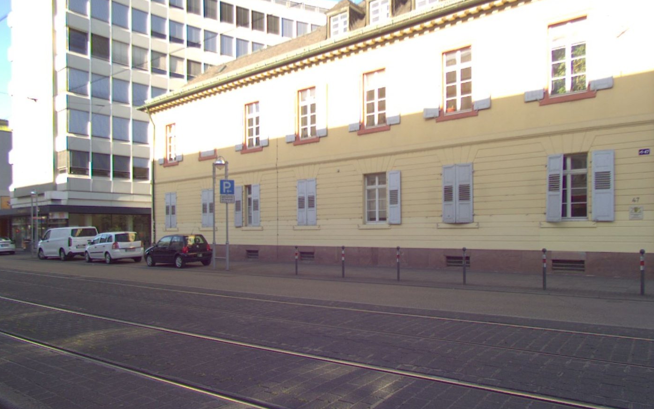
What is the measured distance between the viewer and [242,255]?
77.0 ft

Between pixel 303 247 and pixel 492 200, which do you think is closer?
pixel 492 200

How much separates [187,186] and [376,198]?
476 inches

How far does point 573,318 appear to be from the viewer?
7906 millimetres

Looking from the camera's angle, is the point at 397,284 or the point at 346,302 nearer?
the point at 346,302

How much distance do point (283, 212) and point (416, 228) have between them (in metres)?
6.79

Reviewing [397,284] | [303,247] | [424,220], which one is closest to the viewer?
[397,284]

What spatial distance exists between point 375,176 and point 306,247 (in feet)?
14.8

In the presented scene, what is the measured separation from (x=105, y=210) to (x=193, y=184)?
50.8 feet

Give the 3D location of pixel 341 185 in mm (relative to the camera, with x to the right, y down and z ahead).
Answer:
(621, -756, 19831)

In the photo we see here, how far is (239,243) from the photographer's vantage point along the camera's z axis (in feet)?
77.5

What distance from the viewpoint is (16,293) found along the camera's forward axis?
1132 cm

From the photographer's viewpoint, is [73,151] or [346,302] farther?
[73,151]

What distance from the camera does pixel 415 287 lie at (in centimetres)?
1277

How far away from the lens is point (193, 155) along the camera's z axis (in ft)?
86.0

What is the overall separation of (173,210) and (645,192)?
22.7 meters

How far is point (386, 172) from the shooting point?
60.7ft

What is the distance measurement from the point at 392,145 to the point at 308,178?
4.35m

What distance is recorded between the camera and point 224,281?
15134 mm

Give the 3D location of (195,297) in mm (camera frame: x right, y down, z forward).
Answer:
(-2962, 2025, 10341)

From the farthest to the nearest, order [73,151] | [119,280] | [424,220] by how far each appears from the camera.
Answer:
[73,151], [424,220], [119,280]

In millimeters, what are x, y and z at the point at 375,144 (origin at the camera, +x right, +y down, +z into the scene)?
(1920, -2330, 18874)

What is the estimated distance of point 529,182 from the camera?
1535 centimetres
